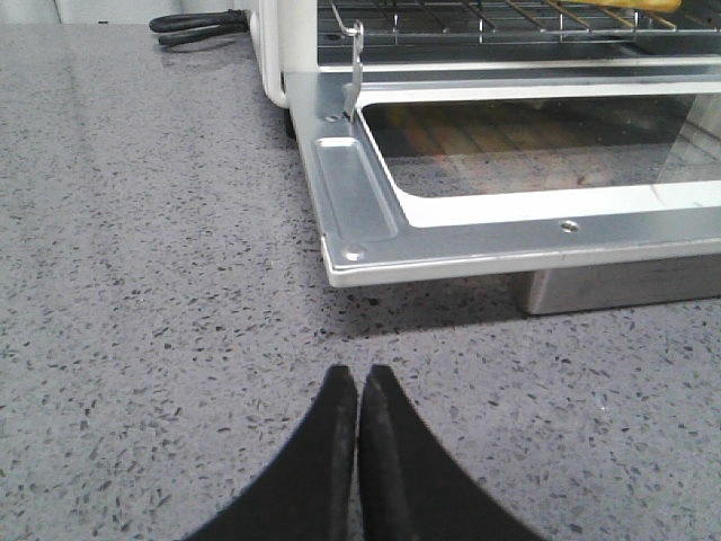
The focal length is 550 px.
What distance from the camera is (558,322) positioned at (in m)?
0.202

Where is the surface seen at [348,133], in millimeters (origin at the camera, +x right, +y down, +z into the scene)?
(-5, -50, 240)

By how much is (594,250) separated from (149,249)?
6.73 inches

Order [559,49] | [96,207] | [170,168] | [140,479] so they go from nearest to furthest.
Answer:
[140,479] → [96,207] → [170,168] → [559,49]

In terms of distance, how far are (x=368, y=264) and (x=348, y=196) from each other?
4.1 centimetres

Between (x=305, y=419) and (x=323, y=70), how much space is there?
23.8cm

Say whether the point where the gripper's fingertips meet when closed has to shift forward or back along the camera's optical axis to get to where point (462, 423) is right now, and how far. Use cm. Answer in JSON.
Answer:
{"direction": "forward", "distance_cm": 4.9}

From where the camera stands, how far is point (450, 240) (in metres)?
0.181

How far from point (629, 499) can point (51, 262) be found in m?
0.217

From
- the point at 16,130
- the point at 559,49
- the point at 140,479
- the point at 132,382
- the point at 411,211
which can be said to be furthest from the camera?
the point at 559,49

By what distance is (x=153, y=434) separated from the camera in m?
0.159

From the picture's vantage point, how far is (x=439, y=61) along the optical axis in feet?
1.043

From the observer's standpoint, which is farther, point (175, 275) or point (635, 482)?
point (175, 275)

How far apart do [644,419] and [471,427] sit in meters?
0.053

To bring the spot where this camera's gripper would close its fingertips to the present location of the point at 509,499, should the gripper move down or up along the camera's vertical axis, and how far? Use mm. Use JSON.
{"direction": "down", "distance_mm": 33}

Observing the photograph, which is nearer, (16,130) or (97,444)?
(97,444)

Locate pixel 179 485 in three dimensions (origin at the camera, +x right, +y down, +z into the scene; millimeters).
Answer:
(-48, 62, 147)

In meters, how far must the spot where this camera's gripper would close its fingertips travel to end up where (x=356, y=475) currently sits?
0.017

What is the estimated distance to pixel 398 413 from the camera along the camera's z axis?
3.59 inches

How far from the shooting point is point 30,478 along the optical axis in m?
0.148

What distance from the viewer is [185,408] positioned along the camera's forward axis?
167 millimetres

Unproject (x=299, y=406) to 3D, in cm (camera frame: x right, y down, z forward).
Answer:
(-1.9, 4.8, 16.9)

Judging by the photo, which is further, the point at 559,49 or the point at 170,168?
the point at 559,49

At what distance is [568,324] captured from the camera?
7.94 inches

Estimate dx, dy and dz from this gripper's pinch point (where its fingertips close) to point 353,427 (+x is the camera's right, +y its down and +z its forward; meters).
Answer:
(-0.001, -0.005, -0.029)

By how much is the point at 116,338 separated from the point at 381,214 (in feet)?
0.326

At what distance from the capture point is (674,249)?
0.188 meters
